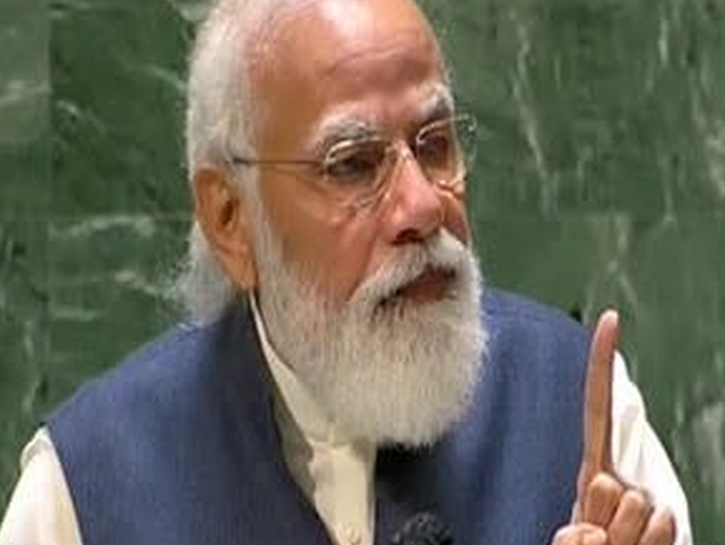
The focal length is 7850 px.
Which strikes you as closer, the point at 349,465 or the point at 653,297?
the point at 349,465

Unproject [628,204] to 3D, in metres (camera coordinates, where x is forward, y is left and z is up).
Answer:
(10.74, -0.36, 0.09)

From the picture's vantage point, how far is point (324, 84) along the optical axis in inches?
319

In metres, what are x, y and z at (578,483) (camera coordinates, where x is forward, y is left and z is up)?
(7.82, -0.21, -0.21)

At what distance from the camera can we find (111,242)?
10.7m

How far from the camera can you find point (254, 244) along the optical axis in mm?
8385

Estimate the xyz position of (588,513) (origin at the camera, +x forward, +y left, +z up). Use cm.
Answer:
(701, -20, -21)

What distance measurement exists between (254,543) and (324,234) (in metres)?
0.33

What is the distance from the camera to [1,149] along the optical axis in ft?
35.2

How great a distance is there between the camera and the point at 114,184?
10.7 meters

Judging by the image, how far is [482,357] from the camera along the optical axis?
27.2ft

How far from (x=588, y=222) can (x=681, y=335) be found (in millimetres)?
206

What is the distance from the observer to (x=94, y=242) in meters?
10.7

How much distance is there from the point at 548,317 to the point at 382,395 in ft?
1.67

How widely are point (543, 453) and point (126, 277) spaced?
2.48 m

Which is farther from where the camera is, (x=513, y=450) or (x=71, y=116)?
(x=71, y=116)

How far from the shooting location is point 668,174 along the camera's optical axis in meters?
10.8

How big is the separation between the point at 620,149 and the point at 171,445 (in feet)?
8.16

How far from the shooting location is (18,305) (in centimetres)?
1076

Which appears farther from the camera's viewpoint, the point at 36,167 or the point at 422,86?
the point at 36,167

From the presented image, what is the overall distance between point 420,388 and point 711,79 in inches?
105
